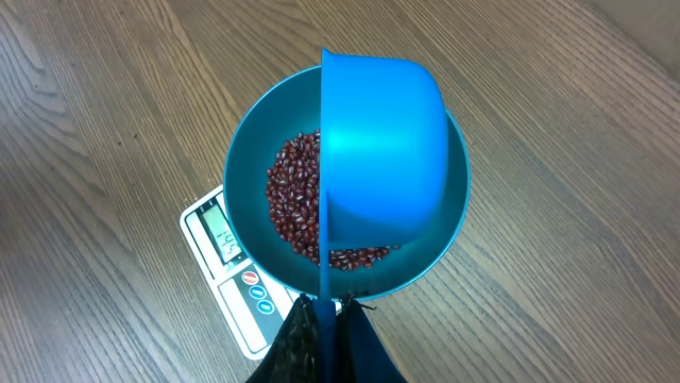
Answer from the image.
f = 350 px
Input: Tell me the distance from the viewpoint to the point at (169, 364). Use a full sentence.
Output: The point at (169, 364) sits 12 inches from the camera.
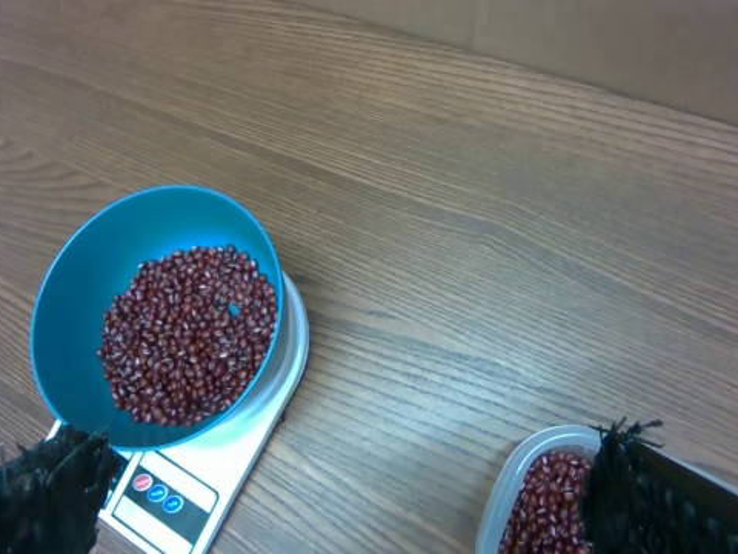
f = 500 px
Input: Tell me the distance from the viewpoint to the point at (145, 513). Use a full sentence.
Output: The point at (145, 513) sits 14 inches from the camera.
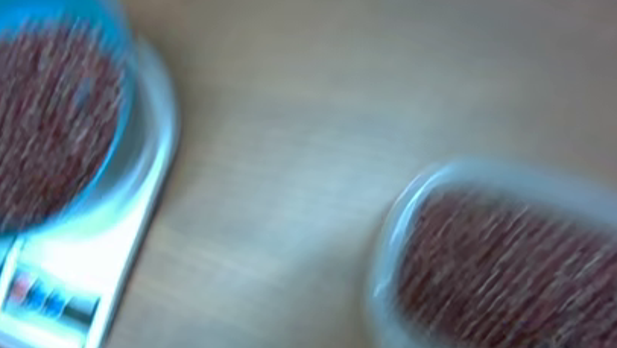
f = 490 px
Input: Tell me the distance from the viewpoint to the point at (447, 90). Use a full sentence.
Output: The point at (447, 90) sits 14 inches from the camera.
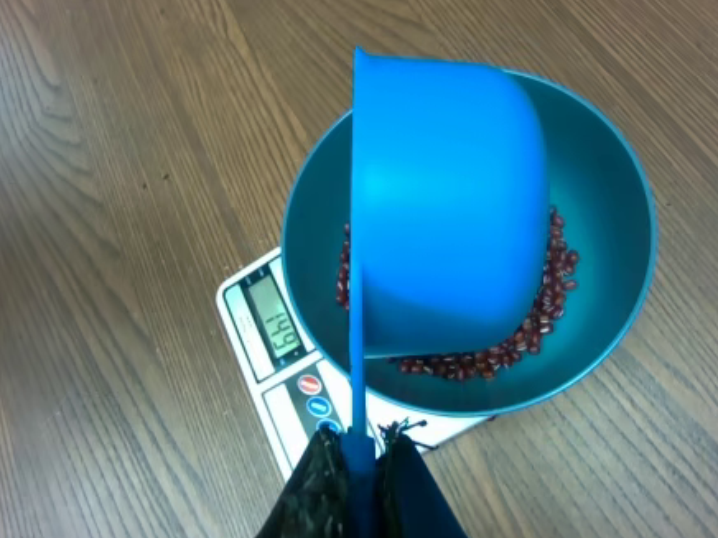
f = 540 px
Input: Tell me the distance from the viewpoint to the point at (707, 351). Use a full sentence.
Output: The point at (707, 351) sits 12 inches from the camera.
